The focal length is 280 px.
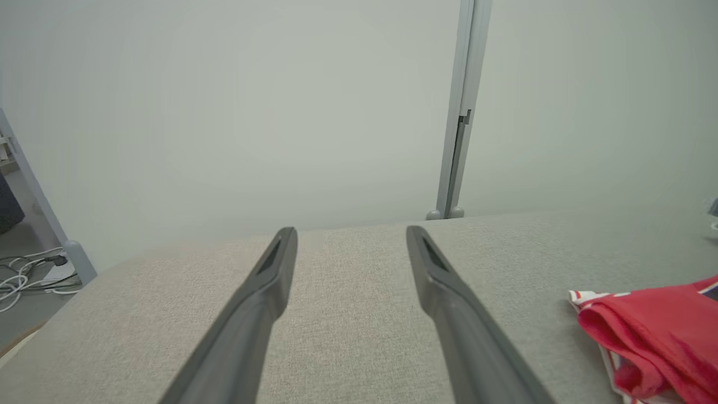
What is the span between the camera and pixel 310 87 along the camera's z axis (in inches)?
23.56

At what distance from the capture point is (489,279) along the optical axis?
315mm

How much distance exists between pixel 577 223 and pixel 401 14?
20.70 inches

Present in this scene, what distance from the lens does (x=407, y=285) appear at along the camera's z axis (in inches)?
12.17

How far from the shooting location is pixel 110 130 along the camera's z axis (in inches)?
22.80

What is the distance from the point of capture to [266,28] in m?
0.539

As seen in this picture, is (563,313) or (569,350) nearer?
(569,350)

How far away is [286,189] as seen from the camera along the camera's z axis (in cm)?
69.6

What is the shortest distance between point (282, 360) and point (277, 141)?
520mm

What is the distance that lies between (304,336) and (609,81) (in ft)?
3.060

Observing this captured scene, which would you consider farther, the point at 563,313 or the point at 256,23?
the point at 256,23

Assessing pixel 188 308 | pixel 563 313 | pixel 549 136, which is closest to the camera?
pixel 563 313

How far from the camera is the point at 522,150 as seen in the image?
0.734m

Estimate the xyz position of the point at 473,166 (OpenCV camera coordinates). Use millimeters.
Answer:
(308, -132, 742)

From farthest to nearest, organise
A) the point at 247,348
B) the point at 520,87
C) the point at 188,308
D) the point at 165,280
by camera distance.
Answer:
the point at 520,87 → the point at 165,280 → the point at 188,308 → the point at 247,348

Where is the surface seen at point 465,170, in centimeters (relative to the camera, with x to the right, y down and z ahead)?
(28.7, -12.2, 74.4)

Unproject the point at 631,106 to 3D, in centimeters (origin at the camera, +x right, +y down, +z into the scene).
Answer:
(74.1, -29.7, 70.8)

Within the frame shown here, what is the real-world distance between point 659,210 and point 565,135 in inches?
12.01

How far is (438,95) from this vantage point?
64.1 centimetres

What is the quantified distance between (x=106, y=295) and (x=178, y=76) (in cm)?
45.6

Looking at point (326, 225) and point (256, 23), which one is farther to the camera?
point (326, 225)

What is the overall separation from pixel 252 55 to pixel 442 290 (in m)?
0.644

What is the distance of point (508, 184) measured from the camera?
2.556 feet
